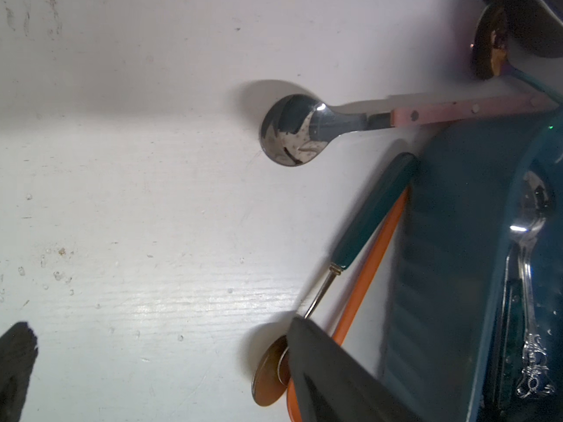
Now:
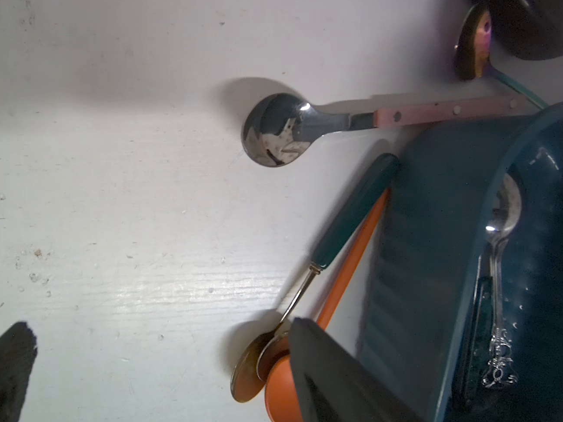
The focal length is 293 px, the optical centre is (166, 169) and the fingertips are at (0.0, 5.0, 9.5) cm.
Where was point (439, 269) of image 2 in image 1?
[464, 270]
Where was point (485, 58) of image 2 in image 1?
[502, 57]
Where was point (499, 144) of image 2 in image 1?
[519, 141]
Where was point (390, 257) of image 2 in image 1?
[412, 258]
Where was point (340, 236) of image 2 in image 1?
[360, 236]
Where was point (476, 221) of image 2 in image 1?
[499, 220]
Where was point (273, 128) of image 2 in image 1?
[290, 127]
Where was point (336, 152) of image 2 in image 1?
[353, 152]
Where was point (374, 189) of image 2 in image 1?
[393, 189]
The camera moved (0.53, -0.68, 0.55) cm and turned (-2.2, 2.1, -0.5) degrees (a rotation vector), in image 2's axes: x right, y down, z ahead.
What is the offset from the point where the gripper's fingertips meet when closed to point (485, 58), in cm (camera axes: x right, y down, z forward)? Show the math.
Match in image 1: (502, 57)
Lens distortion: small
With the camera's turn undone = (502, 57) rotated by (2.2, -2.1, 0.5) degrees = (484, 52)
Parallax in y = 52 - 58 = -6 px, too small to triangulate
Depth by eye ~ 18.8 cm
Right of the camera ~ 20.6 cm
Down from the camera ~ -6.7 cm
From the fingertips = (right, down, depth) - fingertips = (20.6, -6.7, 18.8) - (0.0, 5.0, 9.5) = (20.6, -11.7, 9.3) cm
Between the fingers? no
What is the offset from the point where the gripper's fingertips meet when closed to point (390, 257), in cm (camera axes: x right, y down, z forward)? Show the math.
Match in image 1: (412, 258)
Lens distortion: small
With the camera's turn undone = (412, 258) rotated by (2.2, -2.1, 0.5) degrees = (391, 245)
Parallax in y = 245 - 257 = -12 px
Pixels from centre = 245 - 169 = 76 px
Depth = (focal length * move down - pixels from centre * move ahead) / parallax = (293 * (-0.68) - 76 * 0.55) / (-12) = (-199.24 - 41.8) / (-12) = -241.04 / (-12) = 20.1 cm
Right of the camera ~ 15.4 cm
Down from the camera ~ 5.7 cm
From the fingertips = (right, down, depth) - fingertips = (15.4, 5.7, 20.1) - (0.0, 5.0, 9.5) = (15.4, 0.7, 10.6) cm
Between the fingers? no
